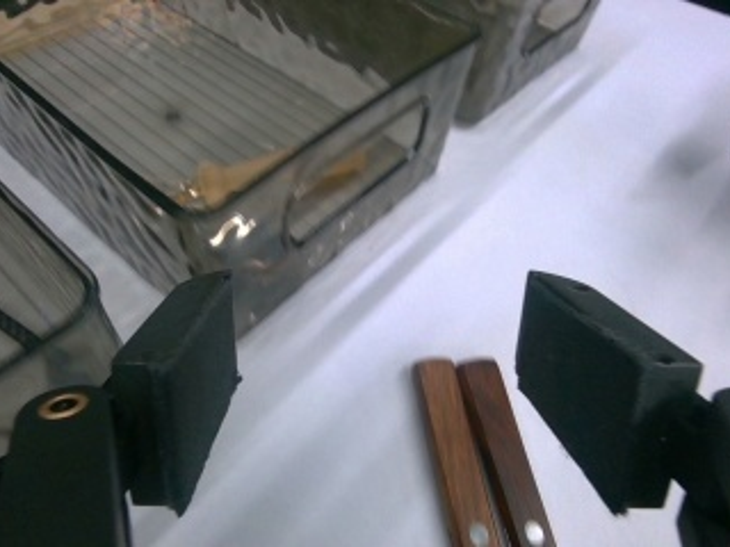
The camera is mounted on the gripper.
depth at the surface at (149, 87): 28 centimetres
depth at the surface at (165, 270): 17 centimetres
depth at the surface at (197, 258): 15 centimetres
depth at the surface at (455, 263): 23 centimetres
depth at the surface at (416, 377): 19 centimetres
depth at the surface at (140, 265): 20 centimetres
